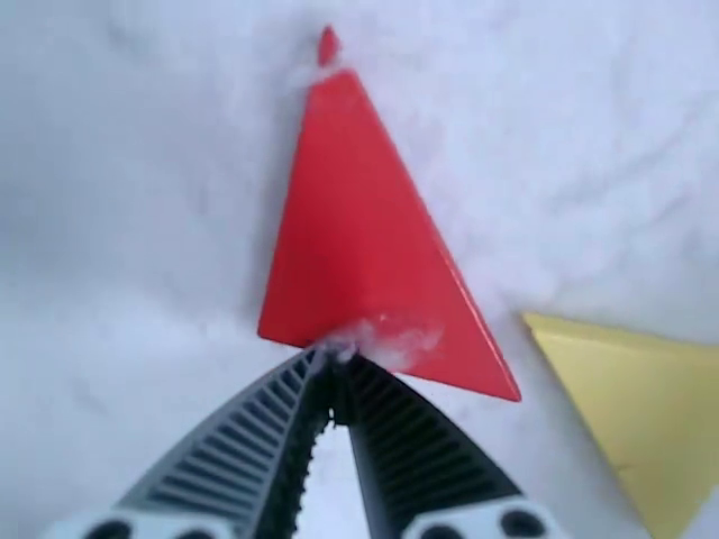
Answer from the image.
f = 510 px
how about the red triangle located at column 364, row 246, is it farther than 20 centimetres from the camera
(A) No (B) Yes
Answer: A
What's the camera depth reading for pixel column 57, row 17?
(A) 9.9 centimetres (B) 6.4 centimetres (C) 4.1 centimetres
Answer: A
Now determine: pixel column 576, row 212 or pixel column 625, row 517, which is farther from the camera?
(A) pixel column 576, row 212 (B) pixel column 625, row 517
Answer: B
